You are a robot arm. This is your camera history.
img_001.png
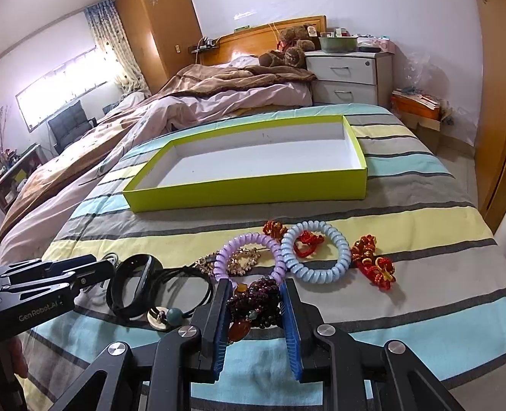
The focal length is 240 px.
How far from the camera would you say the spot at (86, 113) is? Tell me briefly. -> Estimated at 211.8 cm.
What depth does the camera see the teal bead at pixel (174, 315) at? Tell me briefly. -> Roughly 14.5 cm.
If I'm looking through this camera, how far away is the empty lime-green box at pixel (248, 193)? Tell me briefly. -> The depth is 22.7 cm.
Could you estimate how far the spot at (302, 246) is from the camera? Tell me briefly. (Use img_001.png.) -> Close to 18.0 cm.
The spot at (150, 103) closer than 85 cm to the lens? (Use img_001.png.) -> No
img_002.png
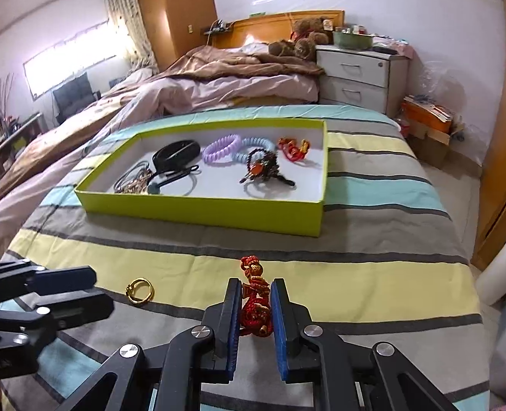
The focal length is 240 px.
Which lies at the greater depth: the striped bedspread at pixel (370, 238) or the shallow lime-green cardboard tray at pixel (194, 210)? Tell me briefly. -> I think the shallow lime-green cardboard tray.
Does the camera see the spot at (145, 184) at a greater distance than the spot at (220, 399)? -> Yes
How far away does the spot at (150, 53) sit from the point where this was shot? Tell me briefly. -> About 216.7 cm from the camera.
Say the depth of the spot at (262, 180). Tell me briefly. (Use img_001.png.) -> 21.3 cm, roughly.
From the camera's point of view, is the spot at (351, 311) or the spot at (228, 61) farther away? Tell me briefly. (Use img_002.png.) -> Looks like the spot at (228, 61).
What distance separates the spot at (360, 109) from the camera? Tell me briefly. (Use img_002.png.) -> Depth: 35.3 cm.
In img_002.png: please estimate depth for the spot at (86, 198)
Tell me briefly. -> I'd estimate 22.3 cm.
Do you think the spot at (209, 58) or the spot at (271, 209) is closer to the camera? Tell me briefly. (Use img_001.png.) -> Going with the spot at (271, 209).
